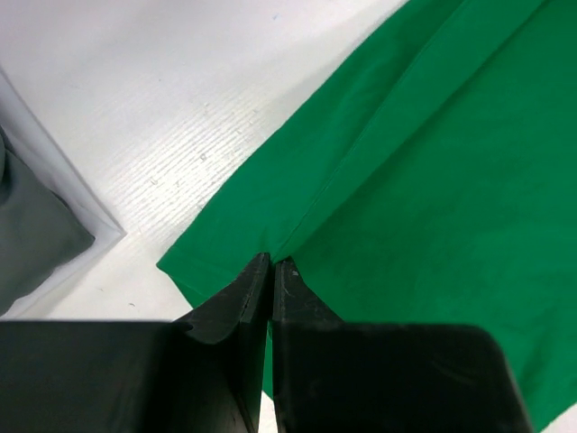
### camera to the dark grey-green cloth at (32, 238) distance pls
approximately 22.2cm

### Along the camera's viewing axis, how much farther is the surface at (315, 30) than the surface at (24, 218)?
approximately 5.2cm

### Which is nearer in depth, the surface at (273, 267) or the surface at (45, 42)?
the surface at (273, 267)

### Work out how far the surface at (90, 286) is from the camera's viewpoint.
approximately 28.6cm

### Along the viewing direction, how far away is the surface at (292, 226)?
approximately 27.0cm

